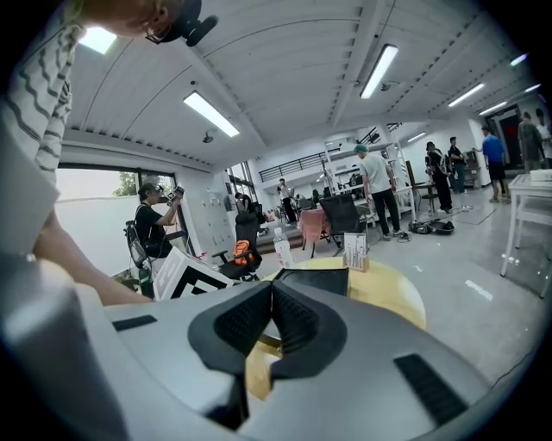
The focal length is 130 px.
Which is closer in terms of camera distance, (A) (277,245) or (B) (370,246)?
(A) (277,245)

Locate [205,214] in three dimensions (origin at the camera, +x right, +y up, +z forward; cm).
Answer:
(-153.0, 10.6, 265.9)

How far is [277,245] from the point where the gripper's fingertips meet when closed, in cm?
42.1

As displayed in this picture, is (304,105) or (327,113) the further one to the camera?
(327,113)

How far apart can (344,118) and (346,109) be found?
1.369 feet

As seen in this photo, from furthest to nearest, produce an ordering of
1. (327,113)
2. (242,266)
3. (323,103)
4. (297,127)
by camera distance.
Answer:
(297,127) > (327,113) > (323,103) > (242,266)

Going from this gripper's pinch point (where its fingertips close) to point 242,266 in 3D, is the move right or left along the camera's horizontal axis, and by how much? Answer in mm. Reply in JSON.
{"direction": "left", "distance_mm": 383}

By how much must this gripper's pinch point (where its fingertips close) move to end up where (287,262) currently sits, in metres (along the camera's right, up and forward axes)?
(0.057, -0.127, 0.415)

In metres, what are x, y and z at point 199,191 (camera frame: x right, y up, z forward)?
(-2.029, 0.730, 3.169)

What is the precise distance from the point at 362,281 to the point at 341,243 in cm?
216.1

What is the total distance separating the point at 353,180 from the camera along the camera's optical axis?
106.38 inches

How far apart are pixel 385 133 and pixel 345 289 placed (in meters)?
4.445

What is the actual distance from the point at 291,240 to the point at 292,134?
2785mm

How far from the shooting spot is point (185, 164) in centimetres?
266.9

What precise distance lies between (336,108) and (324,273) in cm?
339.4

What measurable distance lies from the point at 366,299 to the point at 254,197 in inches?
187.89

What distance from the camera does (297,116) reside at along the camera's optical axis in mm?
2462

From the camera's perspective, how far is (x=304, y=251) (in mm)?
2549

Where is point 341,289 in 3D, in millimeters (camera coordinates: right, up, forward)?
(170, -182, 290)

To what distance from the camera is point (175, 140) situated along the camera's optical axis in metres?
1.993

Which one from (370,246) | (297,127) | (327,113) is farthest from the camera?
(297,127)

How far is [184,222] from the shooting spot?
274.5cm

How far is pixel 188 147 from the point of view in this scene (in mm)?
2403

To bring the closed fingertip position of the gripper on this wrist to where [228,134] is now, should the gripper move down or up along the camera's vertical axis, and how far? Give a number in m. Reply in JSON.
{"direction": "up", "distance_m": 1.532}

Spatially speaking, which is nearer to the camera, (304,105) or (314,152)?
(304,105)

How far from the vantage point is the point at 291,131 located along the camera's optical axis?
3.050 m

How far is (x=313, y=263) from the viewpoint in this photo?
1.954ft
